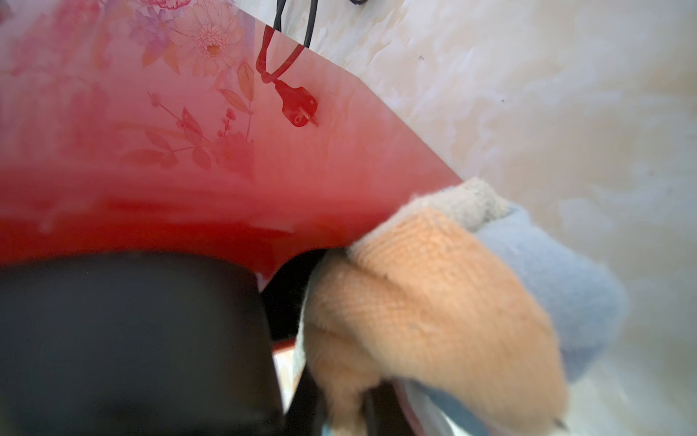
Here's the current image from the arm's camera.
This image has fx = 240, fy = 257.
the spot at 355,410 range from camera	6.6 cm.
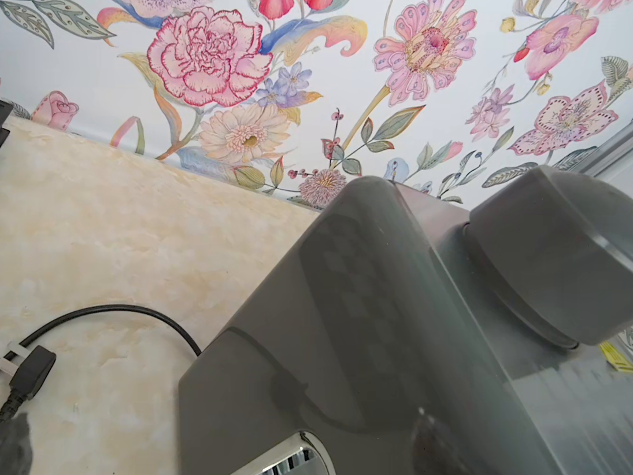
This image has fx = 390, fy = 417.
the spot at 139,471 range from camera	29.1 cm.
